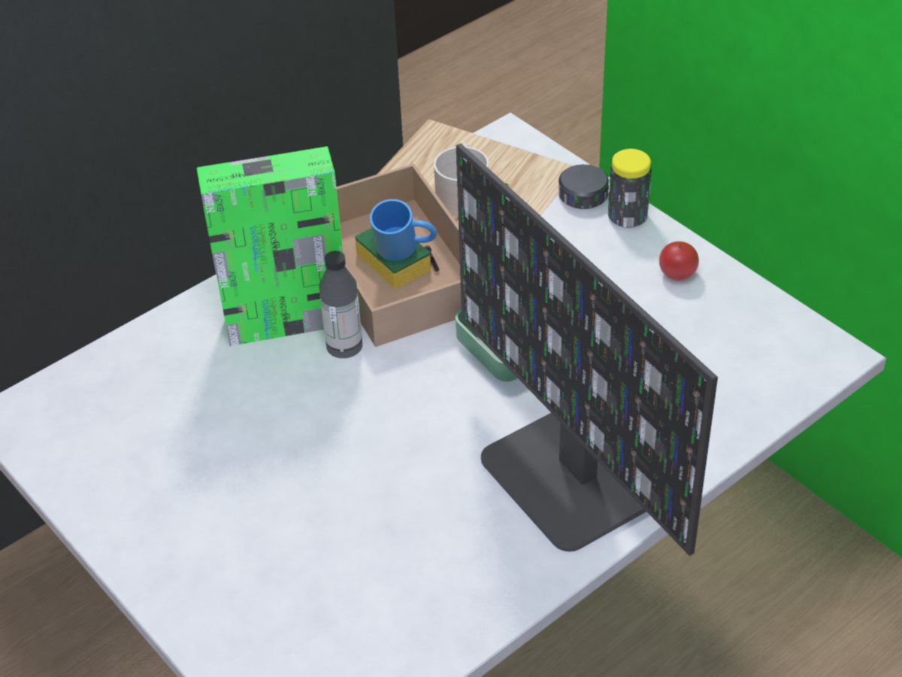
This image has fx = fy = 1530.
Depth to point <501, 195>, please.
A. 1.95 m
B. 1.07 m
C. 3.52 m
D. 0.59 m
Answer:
A
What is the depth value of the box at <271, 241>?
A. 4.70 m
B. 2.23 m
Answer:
B
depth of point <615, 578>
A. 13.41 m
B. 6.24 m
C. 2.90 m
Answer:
C
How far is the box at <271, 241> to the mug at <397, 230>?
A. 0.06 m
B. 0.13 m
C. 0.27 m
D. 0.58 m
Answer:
C
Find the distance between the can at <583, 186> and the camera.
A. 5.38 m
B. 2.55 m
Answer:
B
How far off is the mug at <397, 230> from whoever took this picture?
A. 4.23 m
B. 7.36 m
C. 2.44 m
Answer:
C
